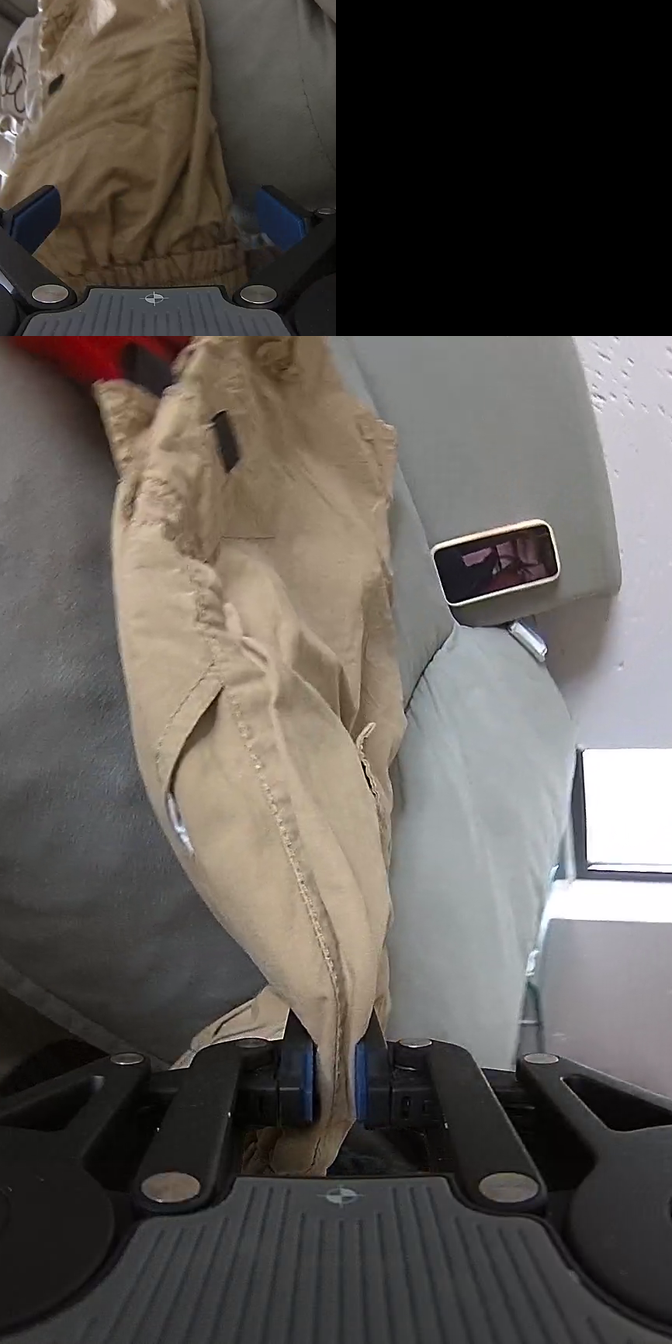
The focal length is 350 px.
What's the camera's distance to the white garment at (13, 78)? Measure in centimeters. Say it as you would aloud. fifty-four centimetres
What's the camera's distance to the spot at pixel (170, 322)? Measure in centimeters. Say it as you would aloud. six centimetres
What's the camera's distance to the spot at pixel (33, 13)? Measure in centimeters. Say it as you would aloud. ninety-three centimetres
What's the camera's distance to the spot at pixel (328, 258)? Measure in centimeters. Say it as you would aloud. eight centimetres
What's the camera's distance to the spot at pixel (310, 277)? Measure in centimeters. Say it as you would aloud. seven centimetres
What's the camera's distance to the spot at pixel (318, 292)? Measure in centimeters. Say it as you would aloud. six centimetres
